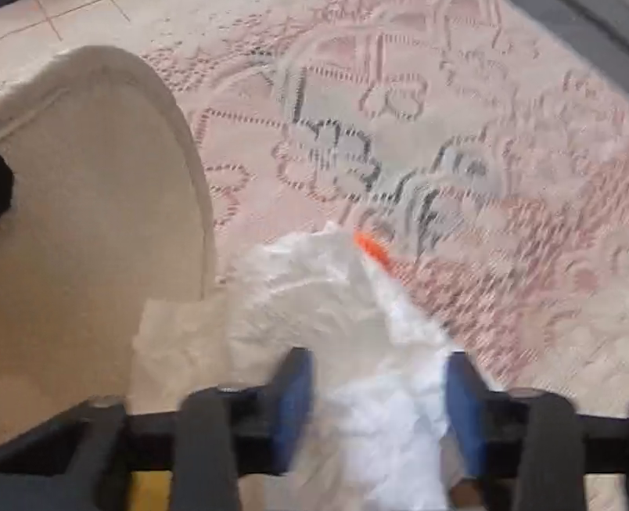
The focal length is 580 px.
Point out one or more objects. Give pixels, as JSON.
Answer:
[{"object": "lace cloth", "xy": [468, 106]}, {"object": "crumpled white tissue", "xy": [374, 325]}, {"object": "cream cloth bag", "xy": [77, 199]}]

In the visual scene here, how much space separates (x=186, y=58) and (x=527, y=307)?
238 mm

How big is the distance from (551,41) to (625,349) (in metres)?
0.258

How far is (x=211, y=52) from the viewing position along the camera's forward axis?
338mm

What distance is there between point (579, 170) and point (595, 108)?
0.074 m

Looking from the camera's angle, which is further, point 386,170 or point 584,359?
point 386,170

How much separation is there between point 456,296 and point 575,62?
0.248 meters

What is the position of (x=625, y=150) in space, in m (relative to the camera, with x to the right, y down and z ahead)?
(0.209, -0.070, 0.353)

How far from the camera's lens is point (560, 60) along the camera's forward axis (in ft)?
1.297

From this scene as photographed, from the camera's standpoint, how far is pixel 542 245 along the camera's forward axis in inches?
11.66

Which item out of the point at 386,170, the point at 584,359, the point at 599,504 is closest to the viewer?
the point at 599,504

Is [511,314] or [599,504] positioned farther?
[511,314]

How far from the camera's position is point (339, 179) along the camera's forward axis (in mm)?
299

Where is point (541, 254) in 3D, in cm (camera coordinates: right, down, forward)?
(11.9, 0.0, 29.3)

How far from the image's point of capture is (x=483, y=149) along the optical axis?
1.073ft

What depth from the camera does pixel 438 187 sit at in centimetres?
30.6

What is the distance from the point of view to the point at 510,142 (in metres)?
0.335

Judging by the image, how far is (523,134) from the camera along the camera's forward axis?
1.116ft
